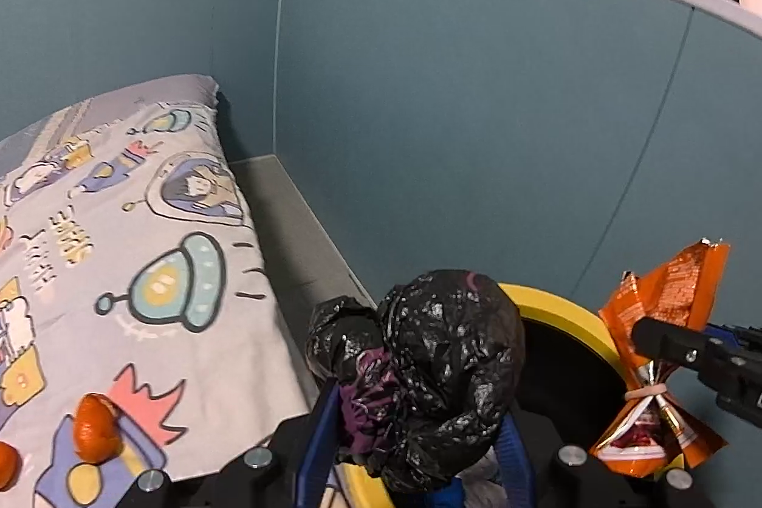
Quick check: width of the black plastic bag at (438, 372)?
Around 5.8 cm across.
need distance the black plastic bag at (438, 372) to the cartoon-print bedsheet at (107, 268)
~46.1 cm
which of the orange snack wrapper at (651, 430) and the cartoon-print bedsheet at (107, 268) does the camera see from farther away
The cartoon-print bedsheet is farther.
